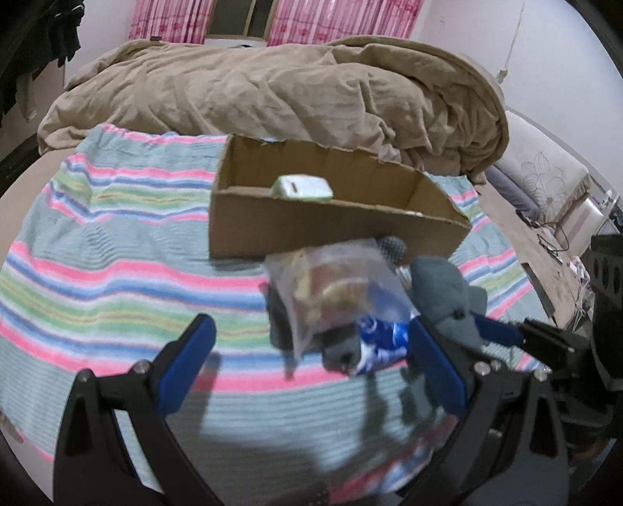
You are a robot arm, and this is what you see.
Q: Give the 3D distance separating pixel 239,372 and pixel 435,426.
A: 15.8 cm
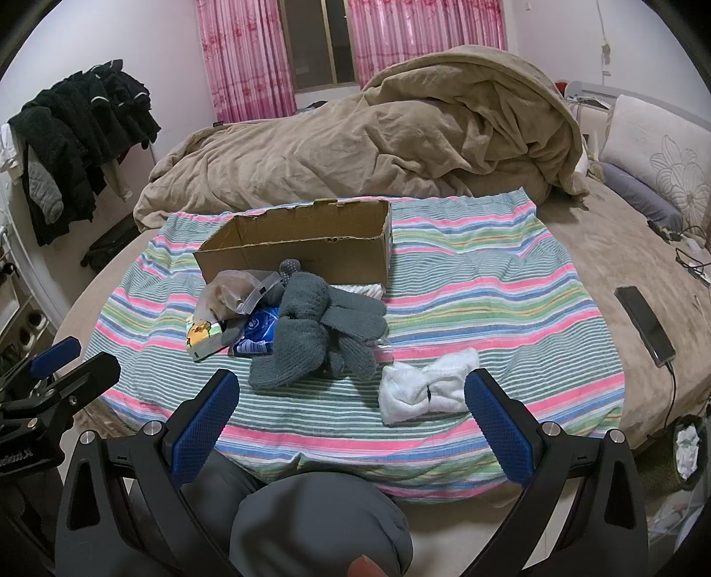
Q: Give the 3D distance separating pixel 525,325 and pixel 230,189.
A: 65.0 cm
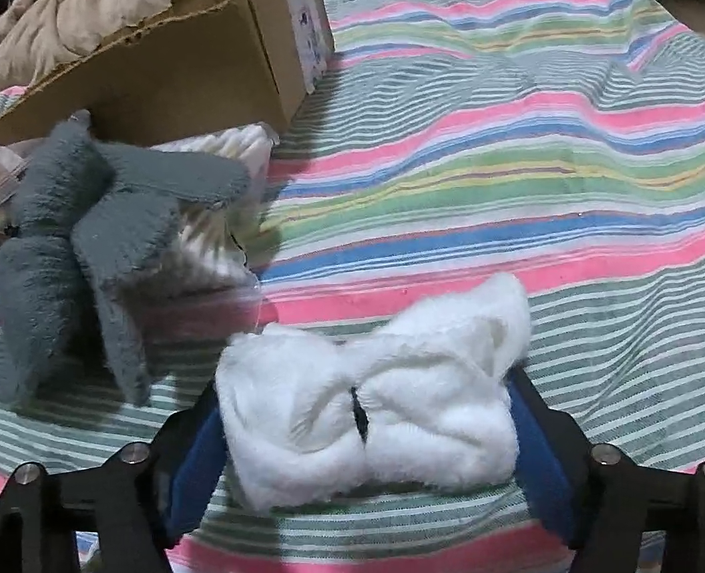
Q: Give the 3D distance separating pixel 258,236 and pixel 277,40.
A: 8.6 cm
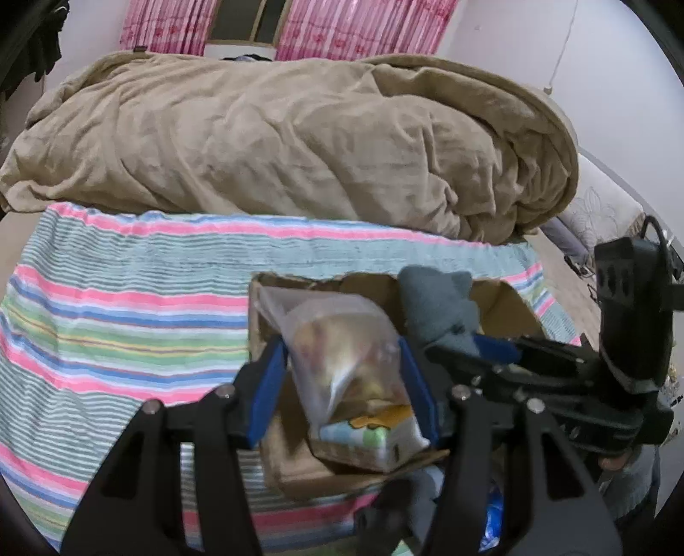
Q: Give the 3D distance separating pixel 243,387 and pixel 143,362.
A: 14.6 cm
